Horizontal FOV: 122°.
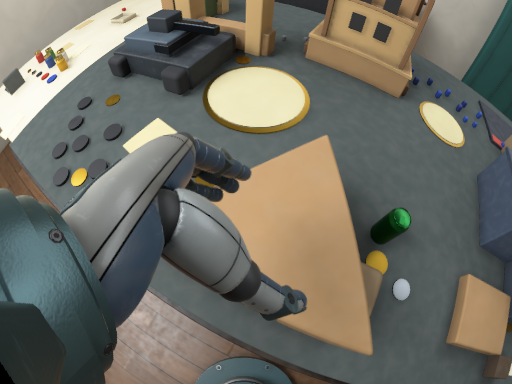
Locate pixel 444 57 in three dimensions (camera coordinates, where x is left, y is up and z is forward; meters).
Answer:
(-2.550, 1.819, 2.170)

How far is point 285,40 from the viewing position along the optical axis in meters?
1.070

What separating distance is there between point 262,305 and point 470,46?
3791 mm

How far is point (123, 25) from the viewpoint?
48.40 inches

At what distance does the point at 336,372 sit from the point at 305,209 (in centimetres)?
41.7

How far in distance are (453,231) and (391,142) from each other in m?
0.395

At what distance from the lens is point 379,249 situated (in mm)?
587

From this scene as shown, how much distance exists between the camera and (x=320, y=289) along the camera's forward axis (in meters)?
0.331

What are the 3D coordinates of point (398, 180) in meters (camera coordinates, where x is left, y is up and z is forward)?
(-0.472, 0.038, 0.698)

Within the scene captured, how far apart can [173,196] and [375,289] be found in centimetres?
52.7

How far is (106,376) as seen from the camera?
0.895 meters

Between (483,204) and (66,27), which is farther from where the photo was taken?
(66,27)

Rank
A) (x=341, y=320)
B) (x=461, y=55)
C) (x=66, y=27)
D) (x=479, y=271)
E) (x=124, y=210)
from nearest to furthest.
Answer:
(x=124, y=210) → (x=341, y=320) → (x=479, y=271) → (x=66, y=27) → (x=461, y=55)

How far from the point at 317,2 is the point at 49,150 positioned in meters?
2.453

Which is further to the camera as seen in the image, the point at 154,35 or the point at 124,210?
the point at 154,35

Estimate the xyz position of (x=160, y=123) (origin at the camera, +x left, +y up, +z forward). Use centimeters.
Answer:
(32.8, 23.5, 75.7)

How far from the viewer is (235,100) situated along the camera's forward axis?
808 millimetres

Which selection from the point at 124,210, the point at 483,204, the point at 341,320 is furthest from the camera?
the point at 483,204

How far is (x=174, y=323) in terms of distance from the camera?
110.4 cm

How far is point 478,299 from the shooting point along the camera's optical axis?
0.457m

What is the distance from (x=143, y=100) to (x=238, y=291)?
0.931 m

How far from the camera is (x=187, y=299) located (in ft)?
1.673

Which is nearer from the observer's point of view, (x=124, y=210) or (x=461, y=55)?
(x=124, y=210)
